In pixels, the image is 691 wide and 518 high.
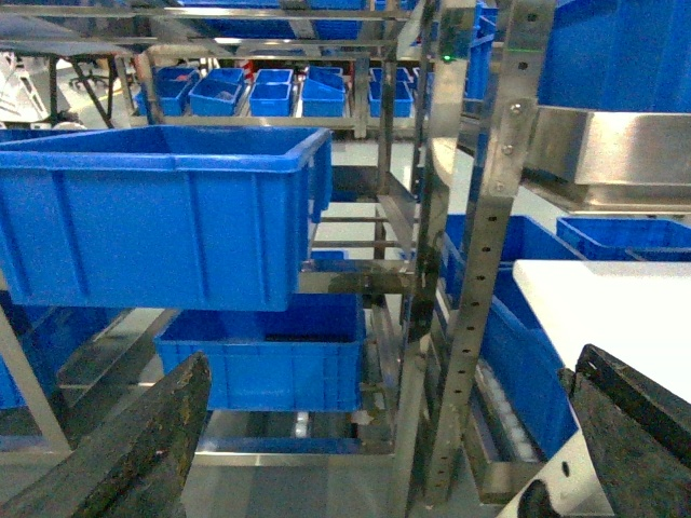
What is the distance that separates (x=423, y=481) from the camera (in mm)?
976

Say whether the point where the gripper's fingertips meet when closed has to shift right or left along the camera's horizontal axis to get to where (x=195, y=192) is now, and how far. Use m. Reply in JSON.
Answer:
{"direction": "left", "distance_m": 0.163}

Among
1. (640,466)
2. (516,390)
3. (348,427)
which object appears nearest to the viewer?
(640,466)

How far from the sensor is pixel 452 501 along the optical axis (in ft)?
3.27

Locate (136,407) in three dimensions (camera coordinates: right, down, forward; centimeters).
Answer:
(-4.0, 2.5, 7.9)

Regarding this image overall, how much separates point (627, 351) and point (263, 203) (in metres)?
0.37

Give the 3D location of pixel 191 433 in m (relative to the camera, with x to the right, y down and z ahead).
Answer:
(-0.034, 0.034, 0.090)

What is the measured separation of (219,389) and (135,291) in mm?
484

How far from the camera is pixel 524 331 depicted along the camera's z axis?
2.521 ft

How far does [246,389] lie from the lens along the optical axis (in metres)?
0.90

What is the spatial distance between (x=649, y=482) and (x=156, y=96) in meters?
1.34

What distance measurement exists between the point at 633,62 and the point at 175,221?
1.694 feet

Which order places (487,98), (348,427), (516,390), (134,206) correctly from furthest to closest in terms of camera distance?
(348,427)
(516,390)
(487,98)
(134,206)

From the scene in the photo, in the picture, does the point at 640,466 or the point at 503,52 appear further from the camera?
the point at 503,52

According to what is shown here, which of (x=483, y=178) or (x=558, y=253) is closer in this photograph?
(x=483, y=178)

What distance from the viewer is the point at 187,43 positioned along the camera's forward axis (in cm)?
95.3

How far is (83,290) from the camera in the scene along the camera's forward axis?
466 mm

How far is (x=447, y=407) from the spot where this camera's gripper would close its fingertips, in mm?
776

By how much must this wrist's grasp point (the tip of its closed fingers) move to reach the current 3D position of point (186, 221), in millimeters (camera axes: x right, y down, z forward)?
(-178, -69, 334)

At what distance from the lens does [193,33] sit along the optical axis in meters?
0.90

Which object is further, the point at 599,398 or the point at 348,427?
the point at 348,427

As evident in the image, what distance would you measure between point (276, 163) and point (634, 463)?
374 mm

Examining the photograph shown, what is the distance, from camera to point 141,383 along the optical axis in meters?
1.09

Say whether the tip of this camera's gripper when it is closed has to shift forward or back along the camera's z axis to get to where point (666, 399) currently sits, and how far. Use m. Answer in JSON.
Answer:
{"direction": "back", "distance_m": 0.022}

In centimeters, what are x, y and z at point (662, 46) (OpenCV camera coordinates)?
(30.2, -22.0, 43.1)

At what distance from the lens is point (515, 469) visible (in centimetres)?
73.4
